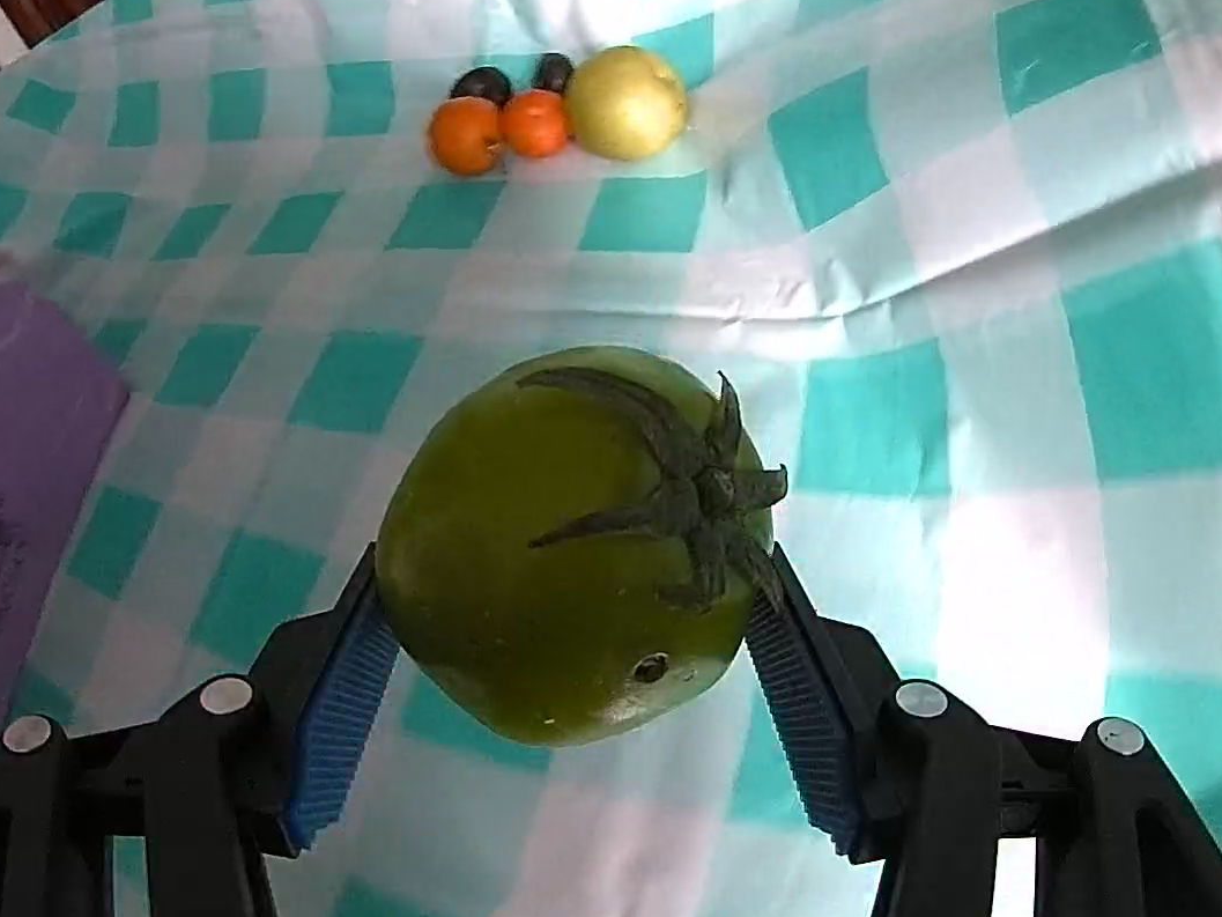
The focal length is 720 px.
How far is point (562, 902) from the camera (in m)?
0.172
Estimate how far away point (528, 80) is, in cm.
42.1
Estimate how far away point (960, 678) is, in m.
0.179
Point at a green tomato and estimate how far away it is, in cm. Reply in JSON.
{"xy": [557, 645], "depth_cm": 8.2}
